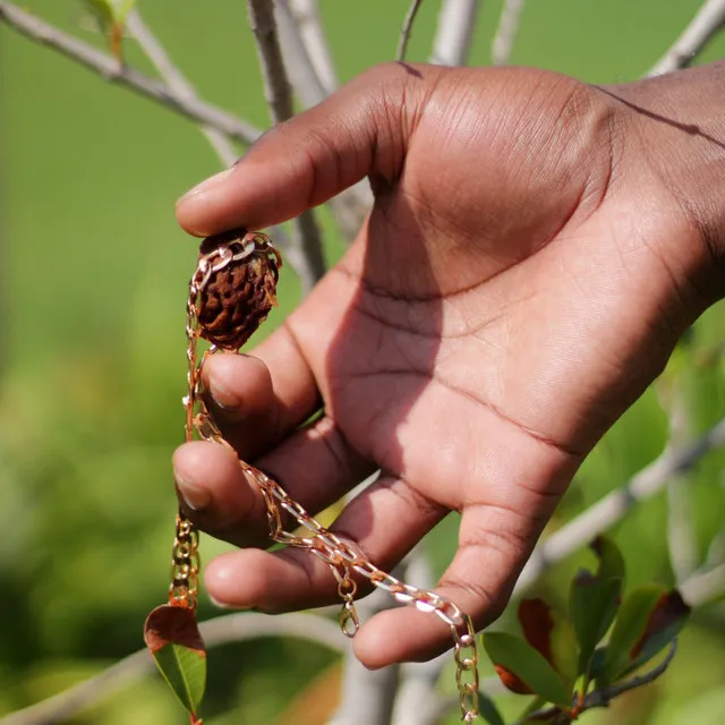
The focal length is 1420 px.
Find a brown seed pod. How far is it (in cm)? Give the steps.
Location: (237, 287)
Edge pixels: (223, 348), (249, 233)
Apparent size = sqrt((249 - 223)**2 + (348 - 233)**2) = 118 px
Actual size ~ 2.6 cm
Depth = focal length * actual size / apparent size = 1420 * 2.6 / 118 = 31.3 cm
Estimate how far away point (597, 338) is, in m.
0.333
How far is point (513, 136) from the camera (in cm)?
34.4
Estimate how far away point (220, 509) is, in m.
0.303
